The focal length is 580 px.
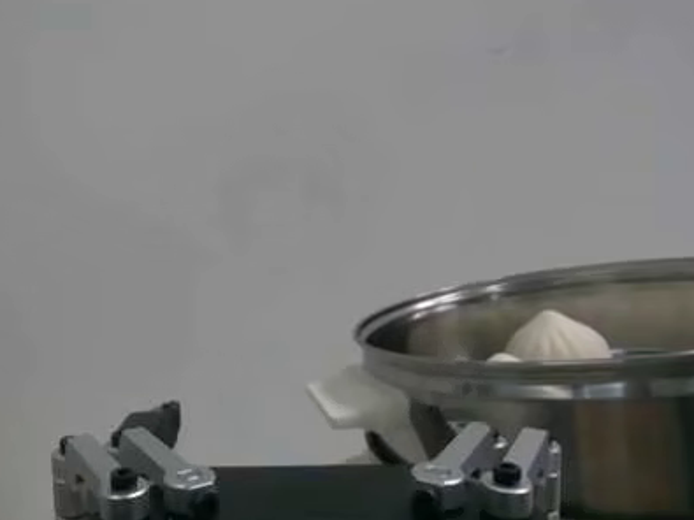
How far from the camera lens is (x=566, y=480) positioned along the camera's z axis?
0.272 metres

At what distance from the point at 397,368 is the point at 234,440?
1.342 feet

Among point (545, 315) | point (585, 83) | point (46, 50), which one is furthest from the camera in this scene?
point (585, 83)

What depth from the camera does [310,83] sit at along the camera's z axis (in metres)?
0.658

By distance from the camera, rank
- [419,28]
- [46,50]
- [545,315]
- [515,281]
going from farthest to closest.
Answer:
[419,28] > [46,50] > [515,281] > [545,315]

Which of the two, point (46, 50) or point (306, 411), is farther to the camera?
point (306, 411)

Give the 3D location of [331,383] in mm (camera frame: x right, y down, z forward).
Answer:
(-11, 80, 372)

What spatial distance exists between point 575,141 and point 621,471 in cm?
55.9

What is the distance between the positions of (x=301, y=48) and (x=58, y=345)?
16.90 inches

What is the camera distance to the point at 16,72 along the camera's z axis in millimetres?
571

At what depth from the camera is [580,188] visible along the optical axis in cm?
75.4

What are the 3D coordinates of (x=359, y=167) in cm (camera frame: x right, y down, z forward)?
(1.1, -10.6, 68.1)

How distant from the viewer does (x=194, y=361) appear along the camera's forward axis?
64.7 cm

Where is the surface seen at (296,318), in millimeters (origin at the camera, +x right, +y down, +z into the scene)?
(-62, 69, 675)

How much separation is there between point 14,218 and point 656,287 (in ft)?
2.010

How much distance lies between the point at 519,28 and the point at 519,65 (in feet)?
0.139

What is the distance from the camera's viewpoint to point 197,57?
2.041 ft

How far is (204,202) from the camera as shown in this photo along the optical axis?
0.636m

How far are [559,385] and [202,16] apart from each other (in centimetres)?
53.9

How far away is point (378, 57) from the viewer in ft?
2.222

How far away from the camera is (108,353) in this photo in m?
0.620

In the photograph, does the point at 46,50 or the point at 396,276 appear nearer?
the point at 46,50

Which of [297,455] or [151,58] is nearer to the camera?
[151,58]
